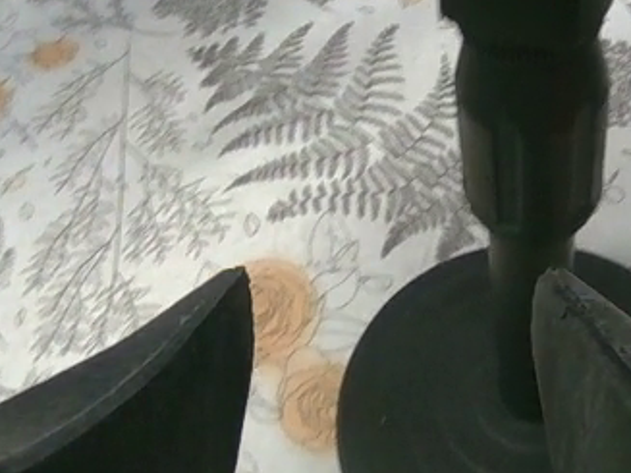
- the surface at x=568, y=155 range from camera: 0.12 meters
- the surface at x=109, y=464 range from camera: 0.08 meters
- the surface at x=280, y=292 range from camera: 0.28 meters
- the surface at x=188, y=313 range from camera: 0.12 meters
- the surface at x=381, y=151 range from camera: 0.31 meters
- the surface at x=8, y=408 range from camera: 0.09 meters
